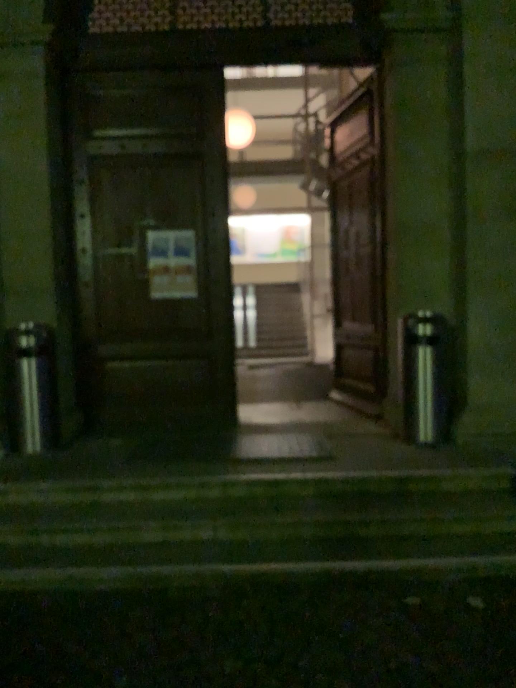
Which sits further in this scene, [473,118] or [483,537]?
[473,118]

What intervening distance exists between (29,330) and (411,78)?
380cm

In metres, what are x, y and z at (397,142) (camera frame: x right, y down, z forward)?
(1.20, -1.65, 4.97)

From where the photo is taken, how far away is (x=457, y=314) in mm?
4844

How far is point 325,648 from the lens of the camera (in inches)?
104

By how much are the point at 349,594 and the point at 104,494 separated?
1682 millimetres

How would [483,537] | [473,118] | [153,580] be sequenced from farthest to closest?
[473,118] → [483,537] → [153,580]

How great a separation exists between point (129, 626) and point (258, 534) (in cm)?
97

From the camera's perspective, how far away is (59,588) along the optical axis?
317 cm

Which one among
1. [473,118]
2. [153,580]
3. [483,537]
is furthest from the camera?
[473,118]

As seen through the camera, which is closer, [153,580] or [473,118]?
[153,580]

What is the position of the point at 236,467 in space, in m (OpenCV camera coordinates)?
(-0.14, 0.92, 4.11)

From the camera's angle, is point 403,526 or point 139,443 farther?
point 139,443

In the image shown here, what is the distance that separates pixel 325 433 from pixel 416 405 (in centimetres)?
79

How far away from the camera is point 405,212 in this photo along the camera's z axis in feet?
16.4

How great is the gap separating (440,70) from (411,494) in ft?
11.3

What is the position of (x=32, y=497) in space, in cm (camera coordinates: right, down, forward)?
(-147, 105, 382)

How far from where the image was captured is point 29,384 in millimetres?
4562

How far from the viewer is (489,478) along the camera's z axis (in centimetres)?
387

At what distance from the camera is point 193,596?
10.1 ft

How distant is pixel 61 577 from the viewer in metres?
3.24

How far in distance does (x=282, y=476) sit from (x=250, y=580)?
0.88 metres

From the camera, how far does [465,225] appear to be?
186 inches
